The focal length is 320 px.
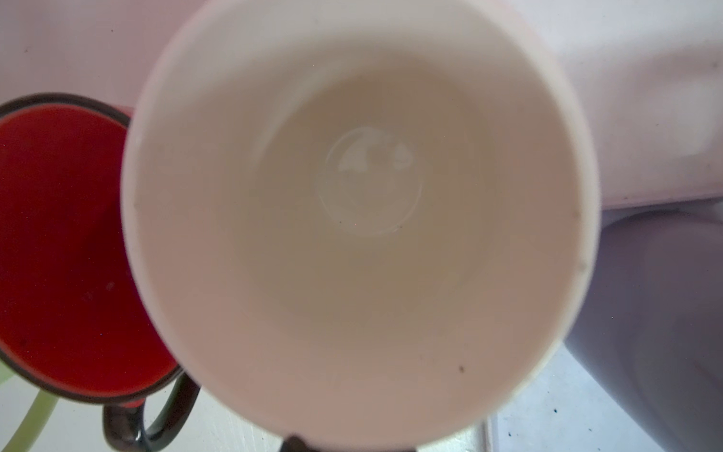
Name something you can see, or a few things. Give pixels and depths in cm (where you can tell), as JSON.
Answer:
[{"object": "white mug", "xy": [354, 188]}, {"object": "red mug", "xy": [50, 248], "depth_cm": 11.9}]

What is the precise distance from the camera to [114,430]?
0.359ft

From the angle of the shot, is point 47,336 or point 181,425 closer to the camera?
point 47,336

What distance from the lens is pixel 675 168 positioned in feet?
0.507

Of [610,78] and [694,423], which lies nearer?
[694,423]

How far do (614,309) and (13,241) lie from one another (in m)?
0.228

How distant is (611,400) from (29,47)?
1.164 ft

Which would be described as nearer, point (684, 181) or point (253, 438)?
point (684, 181)

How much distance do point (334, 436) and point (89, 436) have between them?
0.795 feet

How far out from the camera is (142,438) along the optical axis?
0.115 m

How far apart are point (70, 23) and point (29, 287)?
0.130 metres

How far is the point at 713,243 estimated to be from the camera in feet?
0.403

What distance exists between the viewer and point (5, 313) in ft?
0.340

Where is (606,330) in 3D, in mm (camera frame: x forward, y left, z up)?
(138, -99, -39)

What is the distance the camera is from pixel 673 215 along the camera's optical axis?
0.150 metres

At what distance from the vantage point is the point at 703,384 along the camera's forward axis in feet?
0.329

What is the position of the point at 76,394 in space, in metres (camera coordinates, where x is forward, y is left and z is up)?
(0.100, 0.092, -0.050)

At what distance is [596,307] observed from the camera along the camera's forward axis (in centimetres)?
14.5
